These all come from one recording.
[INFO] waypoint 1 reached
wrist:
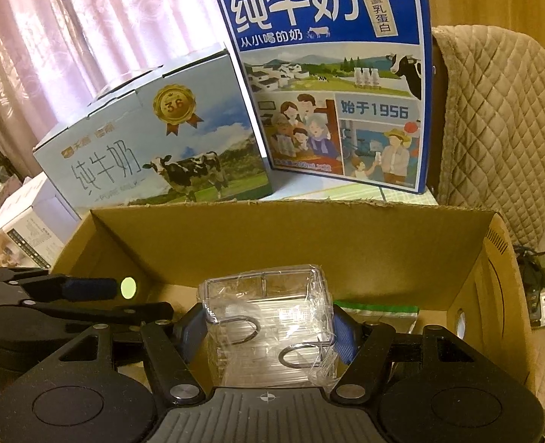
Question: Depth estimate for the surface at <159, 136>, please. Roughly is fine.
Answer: 29 cm

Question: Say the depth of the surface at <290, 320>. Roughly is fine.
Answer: 13 cm

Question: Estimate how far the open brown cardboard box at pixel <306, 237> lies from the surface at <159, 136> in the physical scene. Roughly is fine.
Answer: 21 cm

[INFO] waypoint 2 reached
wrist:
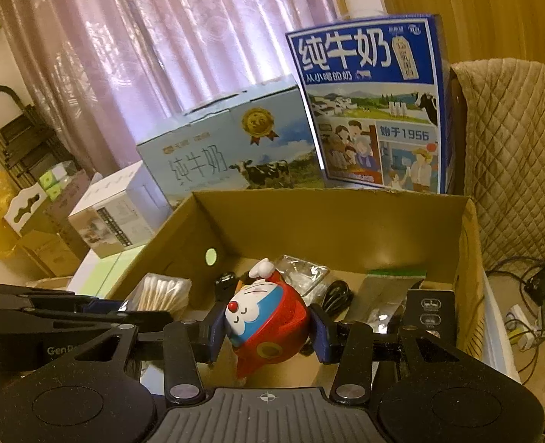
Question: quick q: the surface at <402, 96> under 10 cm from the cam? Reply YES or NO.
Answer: NO

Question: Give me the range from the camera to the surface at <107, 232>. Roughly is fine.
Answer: 53 cm

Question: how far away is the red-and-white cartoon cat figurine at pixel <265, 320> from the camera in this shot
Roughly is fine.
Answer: 11 cm

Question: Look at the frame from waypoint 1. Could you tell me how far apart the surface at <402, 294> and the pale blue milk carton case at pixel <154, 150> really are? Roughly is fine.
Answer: 30 cm

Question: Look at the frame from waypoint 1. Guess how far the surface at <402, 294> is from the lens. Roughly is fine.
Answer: 21 cm

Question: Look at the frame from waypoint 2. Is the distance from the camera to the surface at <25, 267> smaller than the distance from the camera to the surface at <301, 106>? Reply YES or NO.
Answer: NO

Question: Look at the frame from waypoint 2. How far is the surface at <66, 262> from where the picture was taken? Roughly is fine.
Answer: 105 cm

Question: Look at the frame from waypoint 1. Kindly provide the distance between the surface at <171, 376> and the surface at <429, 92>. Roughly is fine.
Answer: 30 cm

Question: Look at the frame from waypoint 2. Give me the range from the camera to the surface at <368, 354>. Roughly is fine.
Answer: 7 cm

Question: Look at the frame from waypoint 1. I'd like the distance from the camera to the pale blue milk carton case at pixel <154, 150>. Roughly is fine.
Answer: 30 cm

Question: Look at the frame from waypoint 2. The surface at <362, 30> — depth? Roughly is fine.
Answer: 30 cm

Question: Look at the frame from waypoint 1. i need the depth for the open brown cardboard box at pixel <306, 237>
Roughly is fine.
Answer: 19 cm

